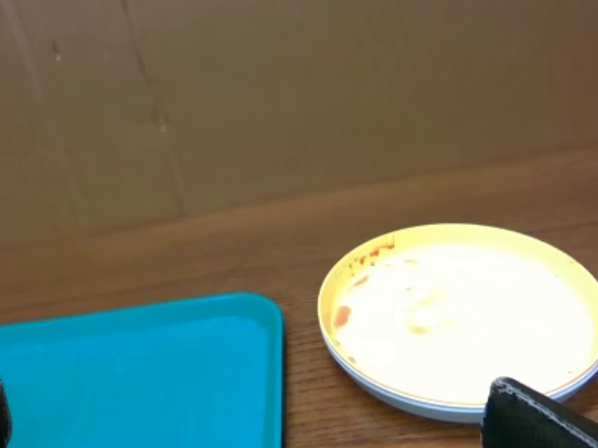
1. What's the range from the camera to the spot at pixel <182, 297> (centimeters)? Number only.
46.8
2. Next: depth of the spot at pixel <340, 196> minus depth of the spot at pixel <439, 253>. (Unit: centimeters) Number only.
17.7
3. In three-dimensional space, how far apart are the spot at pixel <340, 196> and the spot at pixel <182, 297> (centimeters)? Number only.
23.3
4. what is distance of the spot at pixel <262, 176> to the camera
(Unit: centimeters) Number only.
61.6
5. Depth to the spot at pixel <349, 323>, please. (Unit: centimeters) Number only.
37.3
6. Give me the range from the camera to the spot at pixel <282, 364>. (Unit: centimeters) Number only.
34.5
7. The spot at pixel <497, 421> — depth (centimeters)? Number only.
9.5
